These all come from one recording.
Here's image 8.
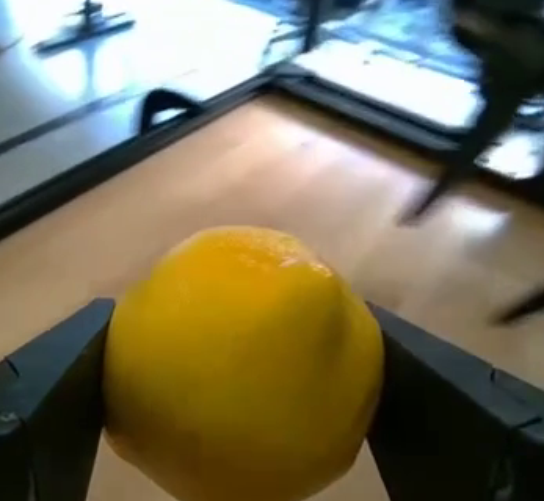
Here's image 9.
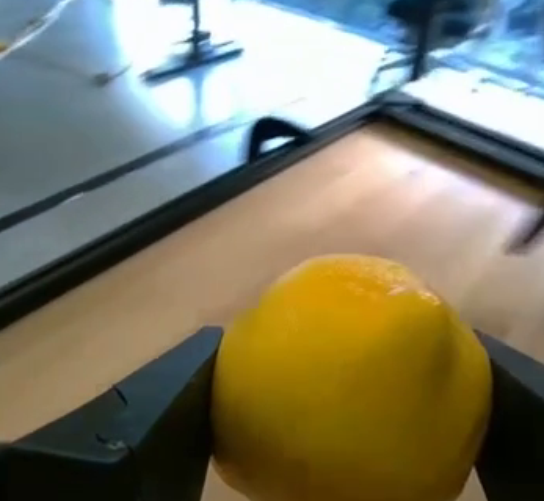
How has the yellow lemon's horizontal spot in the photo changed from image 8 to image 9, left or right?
Right.
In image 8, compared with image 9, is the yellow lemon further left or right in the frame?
Left.
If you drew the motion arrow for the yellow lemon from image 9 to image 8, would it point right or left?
Left.
